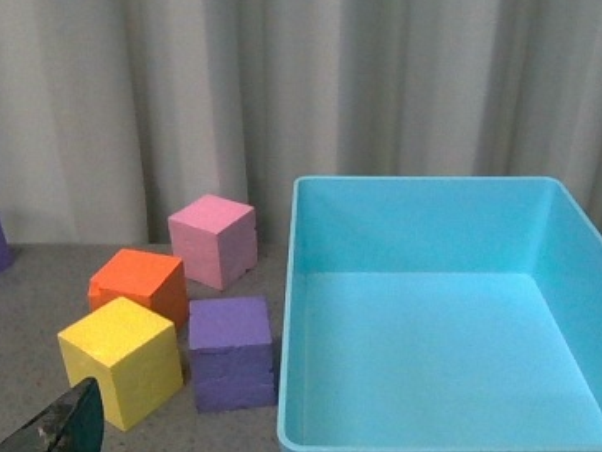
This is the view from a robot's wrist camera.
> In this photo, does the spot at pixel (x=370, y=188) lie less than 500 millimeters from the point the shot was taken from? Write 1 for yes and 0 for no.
0
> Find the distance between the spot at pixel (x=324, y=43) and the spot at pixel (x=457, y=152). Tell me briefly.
175 millimeters or so.
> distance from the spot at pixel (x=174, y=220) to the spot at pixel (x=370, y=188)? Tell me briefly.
Around 190 millimeters, point to point.
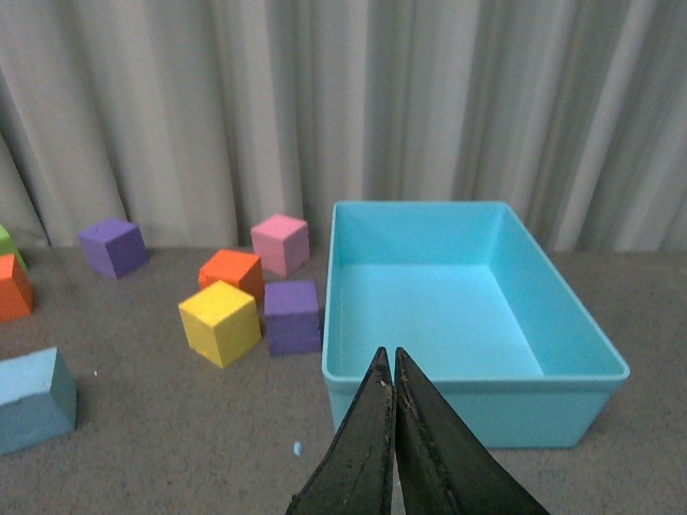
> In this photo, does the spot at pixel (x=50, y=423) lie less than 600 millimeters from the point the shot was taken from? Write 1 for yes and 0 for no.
1
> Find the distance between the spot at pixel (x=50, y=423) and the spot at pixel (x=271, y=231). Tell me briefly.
347 millimeters or so.
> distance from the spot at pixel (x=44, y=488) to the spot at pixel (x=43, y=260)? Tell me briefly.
Around 436 millimeters, point to point.
